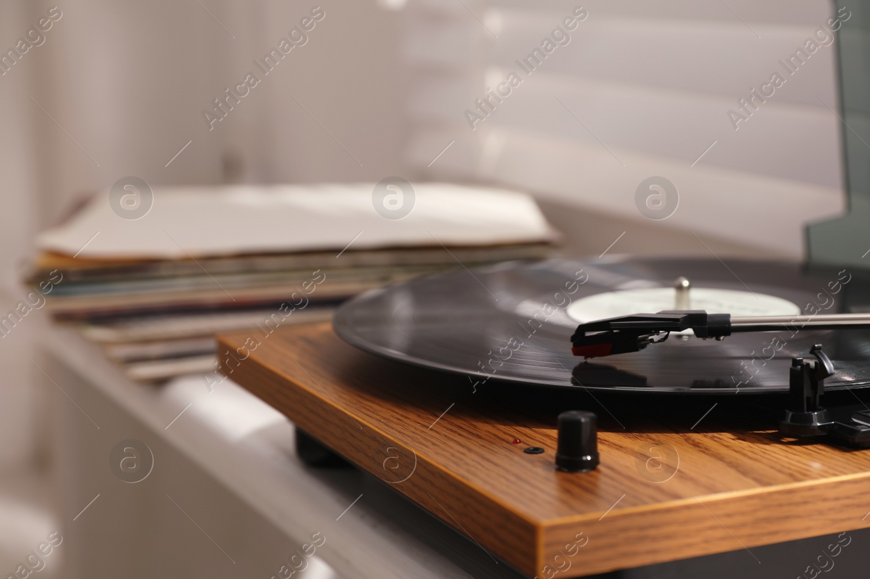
sensor-to-stack of vinyl records distance (centimeters)	99.3
camera depth of the spot at pixel <292, 274> (centimeters)	100.1
nearest to cam (the spot at pixel <563, 551>|the spot at pixel <387, 541>)	spot at pixel <563, 551>
the spot at pixel <630, 53> camera distance (centimeters)	117.2
the spot at pixel <292, 274> to the stack of vinyl records near <257, 259> straight line (centimeters)	2.4
d(the spot at pixel <630, 53>, the spot at pixel <387, 541>) (centimeters)	59.6
